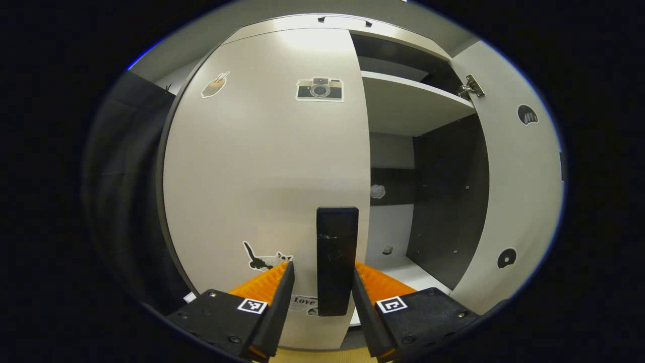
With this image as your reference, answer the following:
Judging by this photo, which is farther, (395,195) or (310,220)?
(395,195)

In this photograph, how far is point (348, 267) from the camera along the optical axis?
0.11 meters

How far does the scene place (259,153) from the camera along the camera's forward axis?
0.470ft

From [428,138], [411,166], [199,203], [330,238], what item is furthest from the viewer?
[411,166]

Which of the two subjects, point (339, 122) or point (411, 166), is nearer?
point (339, 122)

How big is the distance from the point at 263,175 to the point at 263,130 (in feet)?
0.17

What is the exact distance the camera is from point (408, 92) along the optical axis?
19.1 cm

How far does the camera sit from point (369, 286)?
0.299 ft

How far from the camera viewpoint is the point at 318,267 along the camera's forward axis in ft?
0.38

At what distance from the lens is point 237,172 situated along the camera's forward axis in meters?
0.14

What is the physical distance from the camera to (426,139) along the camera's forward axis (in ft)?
1.24

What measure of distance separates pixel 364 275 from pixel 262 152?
154mm

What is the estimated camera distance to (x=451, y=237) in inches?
10.37

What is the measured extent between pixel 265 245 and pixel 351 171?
11.9 cm

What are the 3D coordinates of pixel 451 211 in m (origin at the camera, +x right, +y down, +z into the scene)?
(0.299, 0.072, 0.279)

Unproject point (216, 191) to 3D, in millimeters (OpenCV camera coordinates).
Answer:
(-110, 9, 142)

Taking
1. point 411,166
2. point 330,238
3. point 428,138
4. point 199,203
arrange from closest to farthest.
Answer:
1. point 330,238
2. point 199,203
3. point 428,138
4. point 411,166

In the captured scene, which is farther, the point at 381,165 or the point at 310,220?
the point at 381,165

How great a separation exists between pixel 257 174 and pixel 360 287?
5.51 inches

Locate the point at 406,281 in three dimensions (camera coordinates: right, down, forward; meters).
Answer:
(0.220, 0.290, 0.306)

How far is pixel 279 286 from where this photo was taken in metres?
0.09

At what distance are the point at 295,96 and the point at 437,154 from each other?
0.38 meters

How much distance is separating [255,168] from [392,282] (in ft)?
0.53
